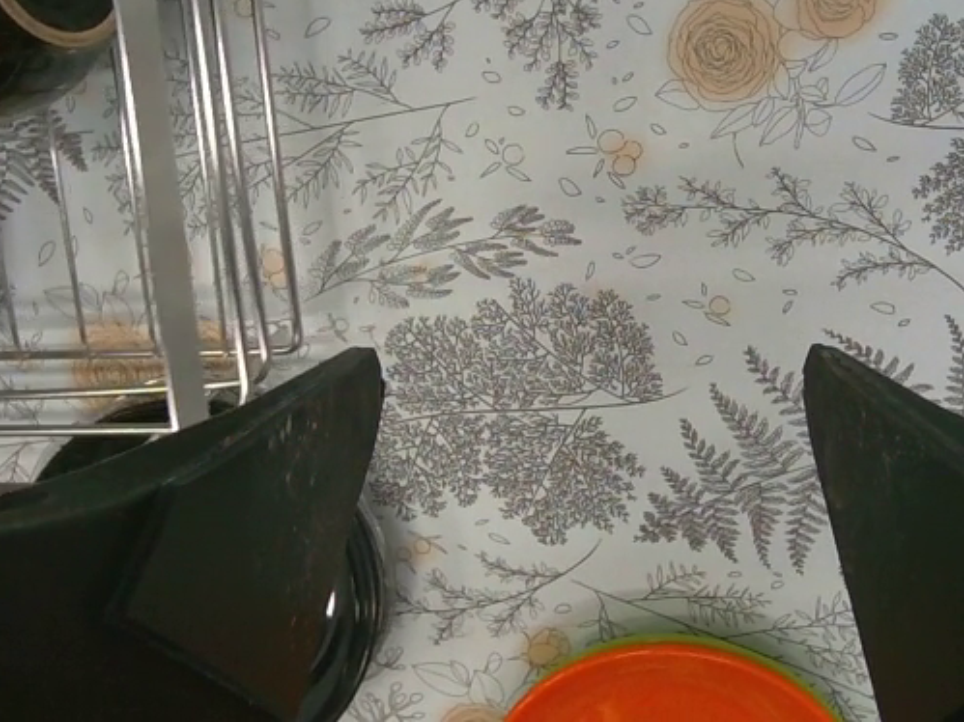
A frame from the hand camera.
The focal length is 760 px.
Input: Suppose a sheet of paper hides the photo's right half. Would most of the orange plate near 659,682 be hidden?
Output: yes
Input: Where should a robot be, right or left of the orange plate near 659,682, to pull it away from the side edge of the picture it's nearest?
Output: left
